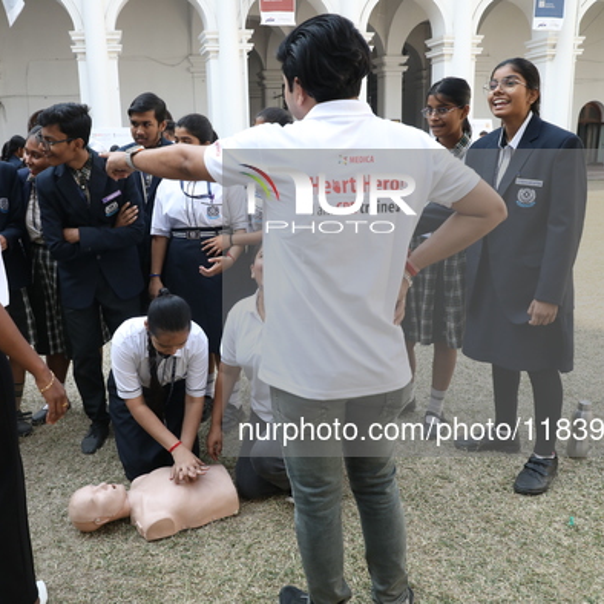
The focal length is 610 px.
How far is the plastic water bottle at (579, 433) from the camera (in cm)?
276.2
